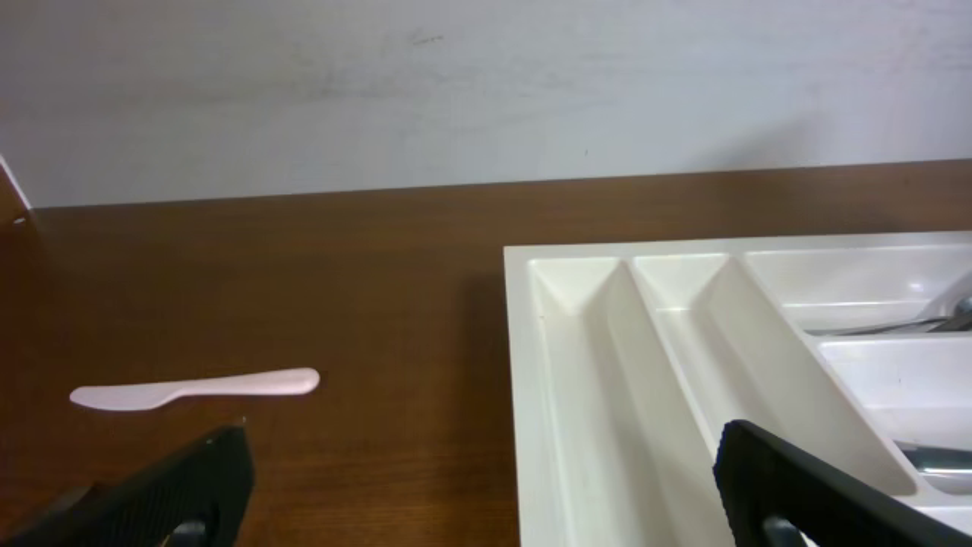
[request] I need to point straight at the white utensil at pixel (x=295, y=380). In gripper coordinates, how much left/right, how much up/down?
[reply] 13.3 cm left, 14.3 cm down
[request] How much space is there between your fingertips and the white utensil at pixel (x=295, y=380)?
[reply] 28.2 cm
